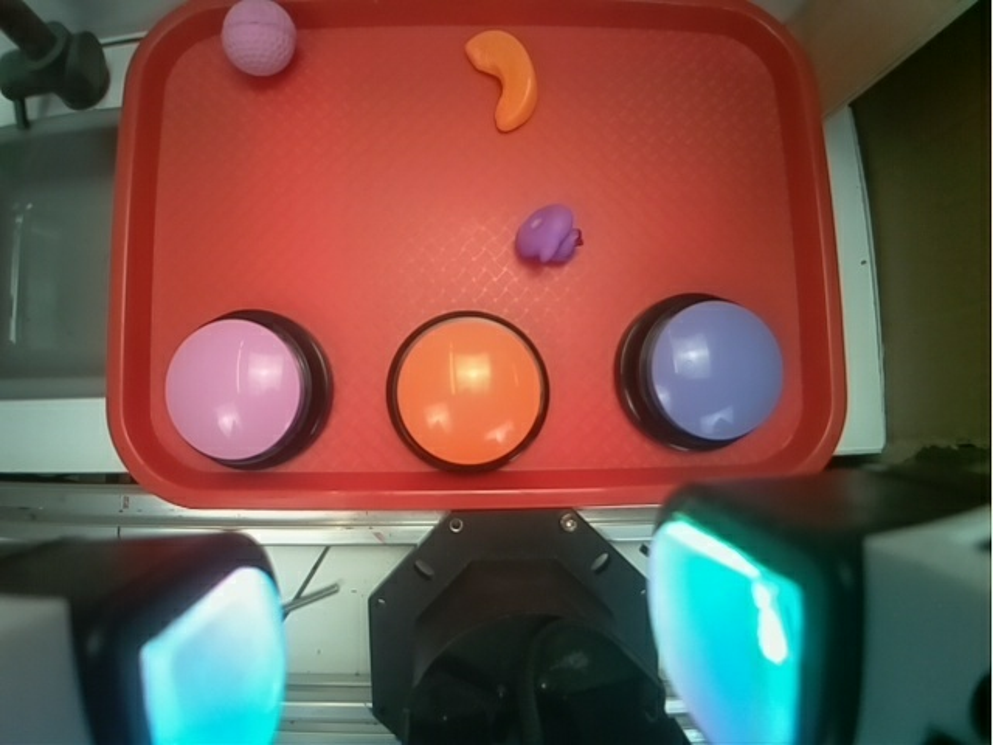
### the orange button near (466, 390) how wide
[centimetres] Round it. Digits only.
8

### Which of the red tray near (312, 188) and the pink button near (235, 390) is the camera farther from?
red tray

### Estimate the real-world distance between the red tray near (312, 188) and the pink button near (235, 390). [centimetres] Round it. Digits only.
13

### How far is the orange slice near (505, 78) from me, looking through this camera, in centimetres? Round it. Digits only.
29

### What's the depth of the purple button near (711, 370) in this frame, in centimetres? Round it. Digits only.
25

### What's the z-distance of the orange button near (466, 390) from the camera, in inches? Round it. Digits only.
10

